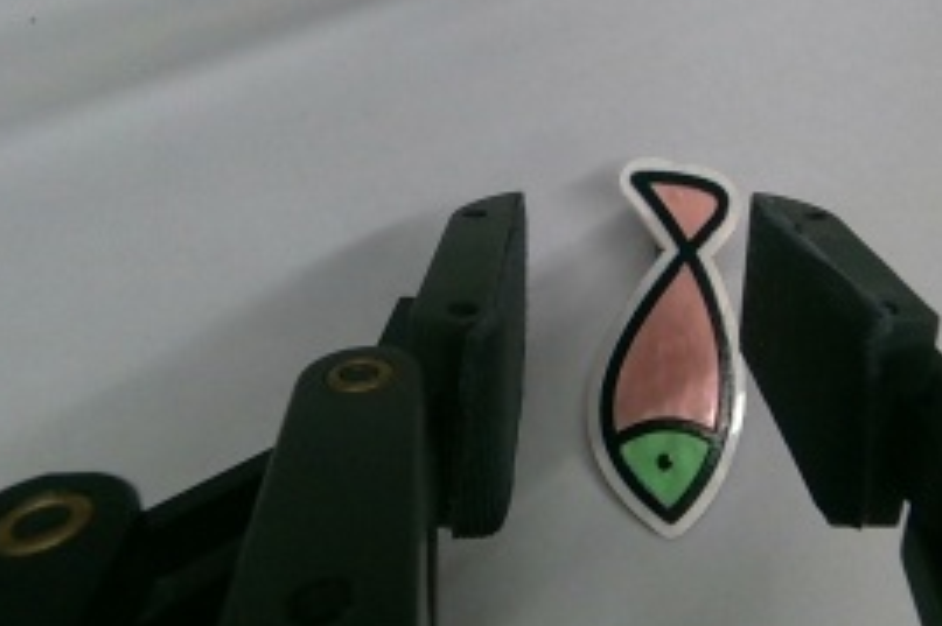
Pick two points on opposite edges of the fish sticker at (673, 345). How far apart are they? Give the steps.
Physical size ≈ 6.2 cm
Opposite edges: (648, 527), (699, 170)
Apparent size = √((699 - 648)² + (527 - 170)²) = 361 px
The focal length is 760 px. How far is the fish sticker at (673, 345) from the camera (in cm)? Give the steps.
Distance from the camera = focal length · physical size / apparent size = 760 · 6.2 / 361 = 13.1 cm
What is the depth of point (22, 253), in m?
0.102
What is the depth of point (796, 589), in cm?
12.0
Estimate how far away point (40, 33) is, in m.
0.111
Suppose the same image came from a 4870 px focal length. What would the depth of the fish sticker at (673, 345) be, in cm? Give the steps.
Distance from the camera = focal length · physical size / apparent size = 4870 · 6.2 / 361 = 83.6 cm
